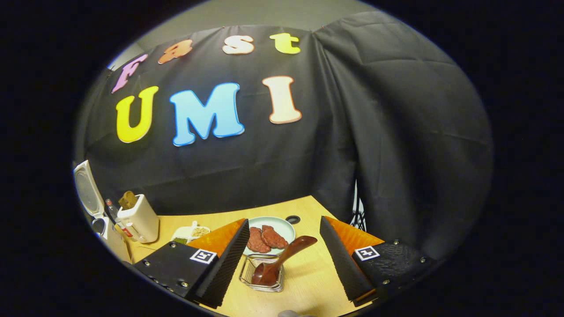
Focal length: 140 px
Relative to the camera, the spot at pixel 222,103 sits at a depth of 56.3 cm.
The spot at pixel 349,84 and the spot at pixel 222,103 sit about 67.7 cm from each other.
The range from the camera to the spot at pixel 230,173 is 61.3 cm.
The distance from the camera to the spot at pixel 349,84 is 61.9 cm.
